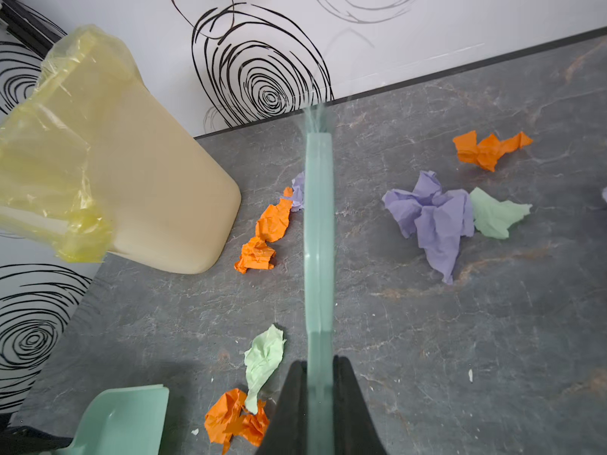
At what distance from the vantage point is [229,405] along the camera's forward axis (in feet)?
0.99

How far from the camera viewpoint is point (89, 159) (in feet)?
0.90

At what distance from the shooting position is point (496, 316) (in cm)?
22.3

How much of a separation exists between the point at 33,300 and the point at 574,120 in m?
1.00

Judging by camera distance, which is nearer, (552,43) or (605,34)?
(605,34)

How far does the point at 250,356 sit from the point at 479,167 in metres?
0.35

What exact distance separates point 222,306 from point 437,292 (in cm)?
30.0

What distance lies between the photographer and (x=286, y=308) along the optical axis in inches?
13.31

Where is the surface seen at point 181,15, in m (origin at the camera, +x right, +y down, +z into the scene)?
(-0.225, -0.371, 0.488)

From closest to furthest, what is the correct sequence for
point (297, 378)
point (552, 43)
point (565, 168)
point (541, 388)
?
1. point (297, 378)
2. point (541, 388)
3. point (565, 168)
4. point (552, 43)

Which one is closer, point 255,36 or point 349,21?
point 349,21

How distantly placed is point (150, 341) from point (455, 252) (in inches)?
18.57

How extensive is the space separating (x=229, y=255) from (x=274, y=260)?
98mm

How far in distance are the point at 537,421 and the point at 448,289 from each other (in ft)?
0.36

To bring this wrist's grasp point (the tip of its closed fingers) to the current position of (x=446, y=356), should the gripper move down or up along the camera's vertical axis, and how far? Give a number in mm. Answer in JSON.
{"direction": "down", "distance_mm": 62}

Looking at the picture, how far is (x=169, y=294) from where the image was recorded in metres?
0.47

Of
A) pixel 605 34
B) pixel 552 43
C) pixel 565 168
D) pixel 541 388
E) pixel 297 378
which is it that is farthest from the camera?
pixel 552 43

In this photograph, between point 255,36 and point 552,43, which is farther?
point 255,36

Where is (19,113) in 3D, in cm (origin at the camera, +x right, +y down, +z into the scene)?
(-26.0, -9.9, 25.0)

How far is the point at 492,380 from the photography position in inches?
8.11

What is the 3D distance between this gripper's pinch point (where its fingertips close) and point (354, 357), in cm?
19.9

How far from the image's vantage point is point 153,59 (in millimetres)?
597

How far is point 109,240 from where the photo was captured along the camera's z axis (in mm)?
324

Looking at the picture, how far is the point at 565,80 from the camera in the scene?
28.5 cm

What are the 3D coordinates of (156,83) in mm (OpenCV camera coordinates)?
(-361, -336, 655)

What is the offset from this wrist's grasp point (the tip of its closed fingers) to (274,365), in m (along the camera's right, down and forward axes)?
(-0.038, 0.103, 0.212)

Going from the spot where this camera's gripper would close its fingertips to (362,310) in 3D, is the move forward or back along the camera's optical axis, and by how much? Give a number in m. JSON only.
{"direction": "forward", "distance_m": 0.193}
